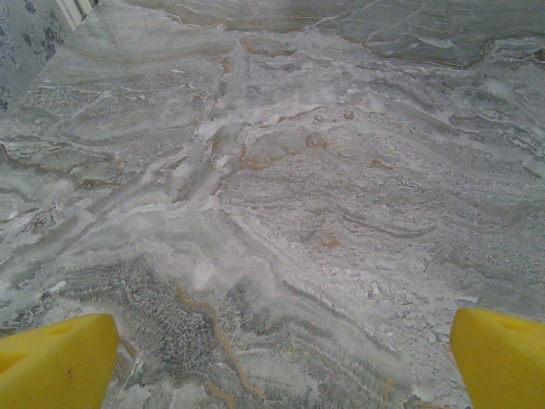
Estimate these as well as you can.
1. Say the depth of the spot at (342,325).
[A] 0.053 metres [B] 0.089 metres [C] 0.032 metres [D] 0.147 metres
D
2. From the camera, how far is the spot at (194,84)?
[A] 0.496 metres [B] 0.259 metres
B
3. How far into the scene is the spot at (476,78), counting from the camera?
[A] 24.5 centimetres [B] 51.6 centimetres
A
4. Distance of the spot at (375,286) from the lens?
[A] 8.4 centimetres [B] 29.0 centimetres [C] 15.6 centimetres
C
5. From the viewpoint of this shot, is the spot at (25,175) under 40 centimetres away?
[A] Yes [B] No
A
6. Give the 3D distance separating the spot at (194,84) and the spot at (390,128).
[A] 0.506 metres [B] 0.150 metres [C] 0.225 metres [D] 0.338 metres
B
